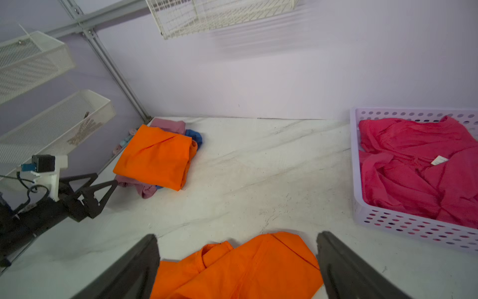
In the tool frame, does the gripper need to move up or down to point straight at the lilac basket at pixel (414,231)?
down
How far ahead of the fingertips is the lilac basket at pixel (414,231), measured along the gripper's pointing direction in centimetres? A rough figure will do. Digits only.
12
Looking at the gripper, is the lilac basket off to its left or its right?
right
